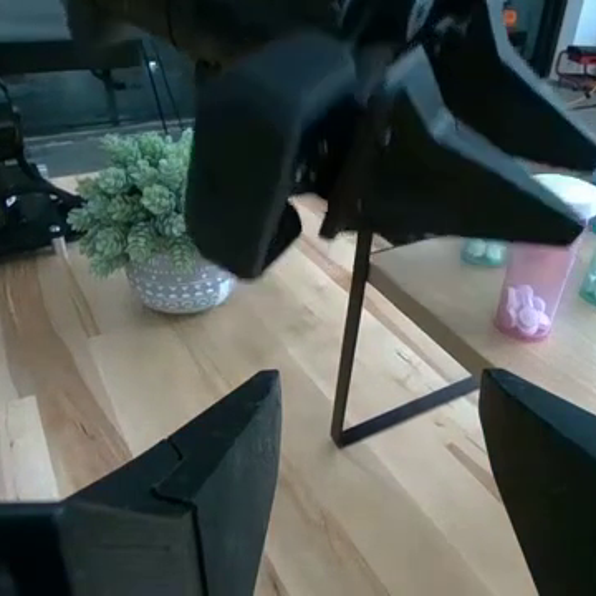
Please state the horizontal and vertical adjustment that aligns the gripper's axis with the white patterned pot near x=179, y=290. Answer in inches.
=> 5.5 in left, 3.5 in down
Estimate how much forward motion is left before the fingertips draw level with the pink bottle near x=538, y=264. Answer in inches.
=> approx. 3.6 in
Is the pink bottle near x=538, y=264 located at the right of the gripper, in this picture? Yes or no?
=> yes
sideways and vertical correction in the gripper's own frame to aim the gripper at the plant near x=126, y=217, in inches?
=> 6.5 in left, 1.0 in down
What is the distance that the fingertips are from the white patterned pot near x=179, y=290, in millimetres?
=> approx. 350 mm
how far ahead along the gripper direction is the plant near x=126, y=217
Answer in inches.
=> approx. 11.4 in
